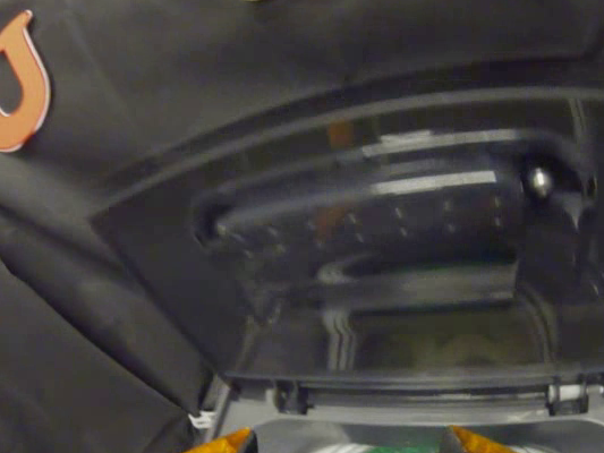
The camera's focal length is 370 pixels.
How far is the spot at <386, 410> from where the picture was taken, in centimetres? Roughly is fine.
26 centimetres

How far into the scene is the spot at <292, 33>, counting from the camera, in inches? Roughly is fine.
15 inches

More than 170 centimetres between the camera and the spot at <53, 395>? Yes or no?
No

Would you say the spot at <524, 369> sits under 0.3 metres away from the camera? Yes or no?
Yes

